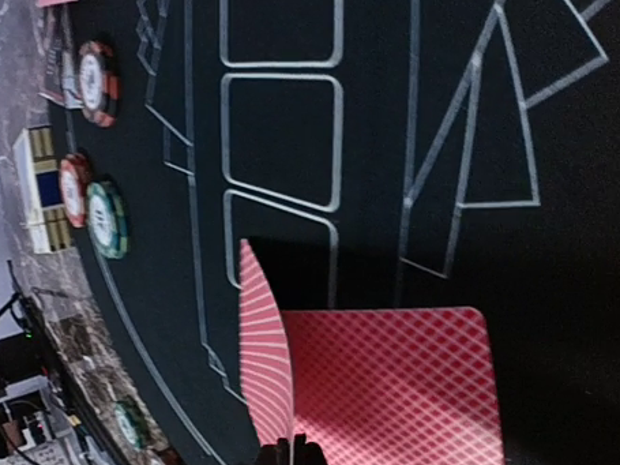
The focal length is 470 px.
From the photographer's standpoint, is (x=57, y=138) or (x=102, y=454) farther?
(x=102, y=454)

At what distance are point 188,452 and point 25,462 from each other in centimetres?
68.8

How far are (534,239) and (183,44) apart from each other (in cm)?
12.4

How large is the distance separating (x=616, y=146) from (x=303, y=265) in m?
0.085

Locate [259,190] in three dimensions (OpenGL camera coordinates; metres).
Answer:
(-0.014, 0.012, -0.133)

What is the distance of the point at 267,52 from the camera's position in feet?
0.384

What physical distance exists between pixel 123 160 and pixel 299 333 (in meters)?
0.123

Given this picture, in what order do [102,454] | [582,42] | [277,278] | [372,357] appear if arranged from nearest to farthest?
[582,42] → [372,357] → [277,278] → [102,454]

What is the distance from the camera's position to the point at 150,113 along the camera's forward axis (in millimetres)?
171

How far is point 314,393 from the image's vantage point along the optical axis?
0.134 m

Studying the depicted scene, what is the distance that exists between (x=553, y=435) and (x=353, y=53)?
9.3 centimetres

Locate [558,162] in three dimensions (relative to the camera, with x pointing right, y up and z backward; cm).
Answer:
(4.3, 1.2, -7.3)

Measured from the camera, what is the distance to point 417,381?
106 millimetres

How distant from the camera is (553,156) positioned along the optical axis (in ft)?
0.240

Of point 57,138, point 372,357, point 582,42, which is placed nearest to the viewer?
point 582,42

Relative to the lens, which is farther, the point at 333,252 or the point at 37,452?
the point at 37,452

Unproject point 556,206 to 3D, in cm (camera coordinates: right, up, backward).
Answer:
(4.4, 0.4, -7.5)

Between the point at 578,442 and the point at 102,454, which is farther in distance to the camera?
the point at 102,454

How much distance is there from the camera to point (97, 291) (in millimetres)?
275

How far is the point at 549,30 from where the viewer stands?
67 mm

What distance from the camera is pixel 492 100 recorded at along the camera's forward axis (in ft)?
0.259

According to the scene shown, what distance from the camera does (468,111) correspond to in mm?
83
